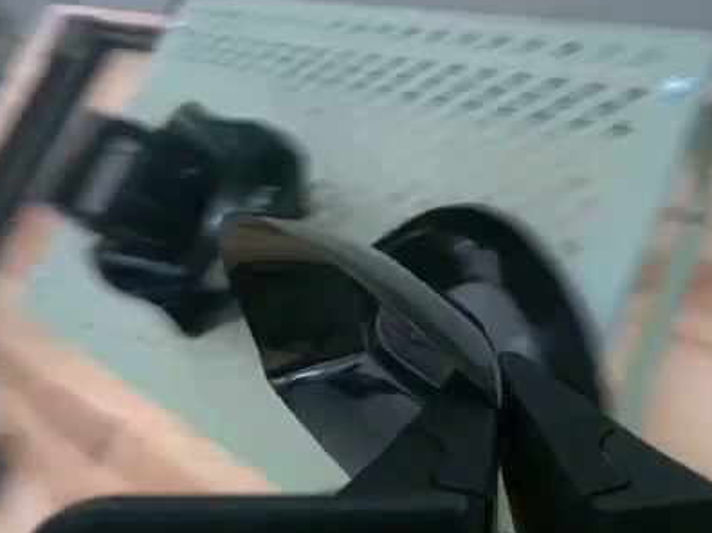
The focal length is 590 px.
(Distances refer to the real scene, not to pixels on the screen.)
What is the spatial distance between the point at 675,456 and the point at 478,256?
0.181 metres

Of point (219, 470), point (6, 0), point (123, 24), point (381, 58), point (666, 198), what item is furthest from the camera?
point (6, 0)

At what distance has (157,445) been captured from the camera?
468mm

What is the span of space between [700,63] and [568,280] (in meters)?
0.090

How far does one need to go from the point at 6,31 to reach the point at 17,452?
9.360 feet

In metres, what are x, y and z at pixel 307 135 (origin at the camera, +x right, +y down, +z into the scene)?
(-0.022, -0.063, 0.288)

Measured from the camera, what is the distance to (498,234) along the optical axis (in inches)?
7.14

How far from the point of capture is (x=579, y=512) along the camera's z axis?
5.8 cm

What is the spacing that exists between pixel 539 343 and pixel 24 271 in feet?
2.041

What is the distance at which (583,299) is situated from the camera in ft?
0.616

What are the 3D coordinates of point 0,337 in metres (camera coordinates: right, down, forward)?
(-0.349, 0.072, 0.632)

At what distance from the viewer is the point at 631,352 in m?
0.298

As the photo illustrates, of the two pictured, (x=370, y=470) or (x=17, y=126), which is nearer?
(x=370, y=470)

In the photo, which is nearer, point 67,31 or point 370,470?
point 370,470

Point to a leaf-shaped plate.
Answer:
(388, 316)

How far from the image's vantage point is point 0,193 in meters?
0.697

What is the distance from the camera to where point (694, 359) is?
0.916ft

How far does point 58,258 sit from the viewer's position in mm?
364
